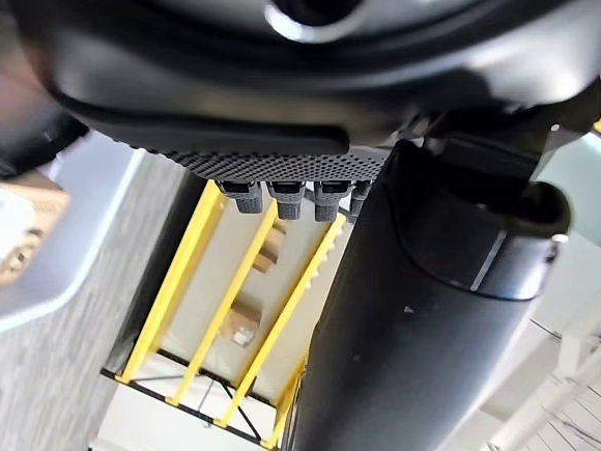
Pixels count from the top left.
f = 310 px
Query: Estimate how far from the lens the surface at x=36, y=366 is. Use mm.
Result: about 1220 millimeters
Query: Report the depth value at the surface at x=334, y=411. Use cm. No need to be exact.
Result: about 7 centimeters
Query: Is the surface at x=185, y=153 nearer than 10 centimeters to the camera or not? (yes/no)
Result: yes
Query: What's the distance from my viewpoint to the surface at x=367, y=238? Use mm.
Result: about 62 millimeters
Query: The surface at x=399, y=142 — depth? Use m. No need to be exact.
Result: about 0.06 meters
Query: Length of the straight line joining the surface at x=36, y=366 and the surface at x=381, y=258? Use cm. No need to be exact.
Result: about 165 centimeters
